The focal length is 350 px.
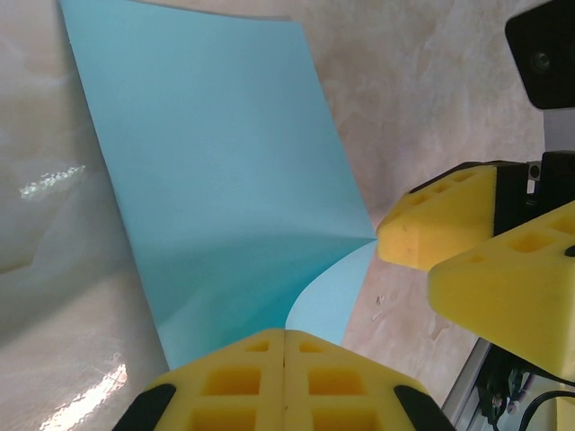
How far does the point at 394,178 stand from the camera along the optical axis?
8.90 inches

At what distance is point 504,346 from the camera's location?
86 millimetres

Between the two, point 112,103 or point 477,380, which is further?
point 477,380

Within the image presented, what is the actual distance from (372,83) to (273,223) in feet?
0.357

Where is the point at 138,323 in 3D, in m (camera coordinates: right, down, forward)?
(-0.049, 0.036, 0.121)

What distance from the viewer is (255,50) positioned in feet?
0.480

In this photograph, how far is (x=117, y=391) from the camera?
0.118 metres

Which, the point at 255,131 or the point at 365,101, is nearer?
the point at 255,131

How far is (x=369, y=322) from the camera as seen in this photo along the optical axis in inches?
8.55

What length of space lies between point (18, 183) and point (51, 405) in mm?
66

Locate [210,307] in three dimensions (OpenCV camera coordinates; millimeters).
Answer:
(-27, 34, 135)

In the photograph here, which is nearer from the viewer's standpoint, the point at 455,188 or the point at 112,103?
the point at 112,103

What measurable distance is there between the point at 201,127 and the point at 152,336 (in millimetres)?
78

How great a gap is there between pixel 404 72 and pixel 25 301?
23.2cm

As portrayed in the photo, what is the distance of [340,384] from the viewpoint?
2.82 inches

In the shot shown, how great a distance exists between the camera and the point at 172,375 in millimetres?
66

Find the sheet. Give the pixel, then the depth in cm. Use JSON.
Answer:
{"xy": [225, 180], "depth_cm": 14.1}

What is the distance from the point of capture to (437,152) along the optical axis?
0.869 feet
